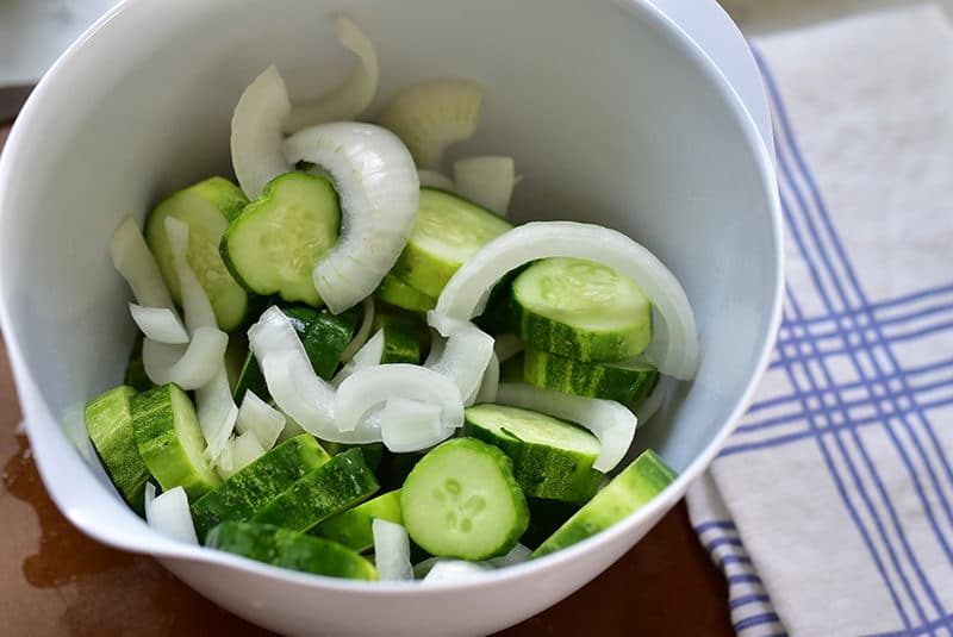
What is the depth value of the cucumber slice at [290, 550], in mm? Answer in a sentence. The camera sees the cucumber slice at [290, 550] at a depth of 418mm.
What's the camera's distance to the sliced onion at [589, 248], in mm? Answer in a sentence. The z-distance from the camera to the sliced onion at [589, 248] is 502mm.
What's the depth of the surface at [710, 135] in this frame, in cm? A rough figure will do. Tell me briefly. The surface at [710, 135] is at a depth of 49cm.
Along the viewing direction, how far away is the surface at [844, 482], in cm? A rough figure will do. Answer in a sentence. In camera coordinates, the surface at [844, 482] has a depth of 54cm.
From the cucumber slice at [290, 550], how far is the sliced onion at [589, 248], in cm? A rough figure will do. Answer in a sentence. A string stretched from the cucumber slice at [290, 550] to the sliced onion at [589, 248] would measure 14cm.
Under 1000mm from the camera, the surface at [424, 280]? Yes.
